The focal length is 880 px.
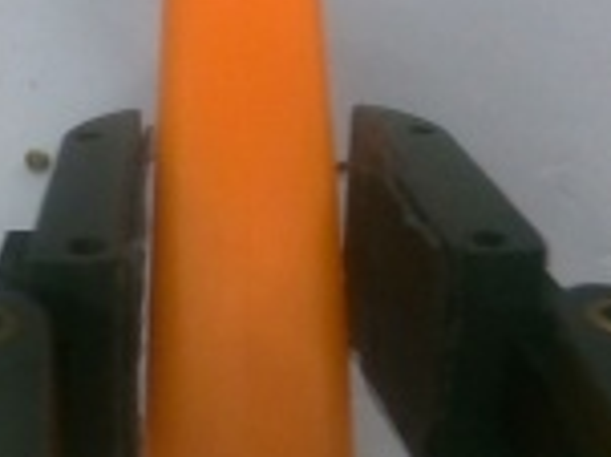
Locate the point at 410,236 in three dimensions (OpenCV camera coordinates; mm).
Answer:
(9, 1, 82)

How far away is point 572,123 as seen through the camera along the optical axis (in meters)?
0.196

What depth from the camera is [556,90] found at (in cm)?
19.9

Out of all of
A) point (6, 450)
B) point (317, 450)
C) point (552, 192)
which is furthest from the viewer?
point (552, 192)

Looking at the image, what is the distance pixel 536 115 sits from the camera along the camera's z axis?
0.643ft

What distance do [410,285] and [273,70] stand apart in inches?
0.99

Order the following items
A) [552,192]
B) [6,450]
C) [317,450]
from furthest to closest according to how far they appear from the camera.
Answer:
1. [552,192]
2. [317,450]
3. [6,450]

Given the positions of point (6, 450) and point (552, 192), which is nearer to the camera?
point (6, 450)

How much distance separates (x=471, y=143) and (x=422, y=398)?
116 millimetres

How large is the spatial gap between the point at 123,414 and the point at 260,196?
0.078 ft

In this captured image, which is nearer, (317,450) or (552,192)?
(317,450)

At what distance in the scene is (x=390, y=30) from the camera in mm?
202

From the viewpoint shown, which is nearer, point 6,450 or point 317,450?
point 6,450

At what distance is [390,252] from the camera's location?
86 mm

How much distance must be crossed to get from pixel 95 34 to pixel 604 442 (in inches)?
6.19

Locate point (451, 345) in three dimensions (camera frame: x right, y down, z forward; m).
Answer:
(0.012, 0.010, 0.077)

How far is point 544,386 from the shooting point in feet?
0.234

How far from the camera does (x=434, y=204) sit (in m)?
0.082

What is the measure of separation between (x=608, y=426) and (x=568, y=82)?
15.0 centimetres

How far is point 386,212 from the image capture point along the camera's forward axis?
0.285ft

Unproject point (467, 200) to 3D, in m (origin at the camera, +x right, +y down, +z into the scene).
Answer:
(0.014, -0.003, 0.083)

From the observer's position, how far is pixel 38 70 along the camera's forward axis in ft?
0.613
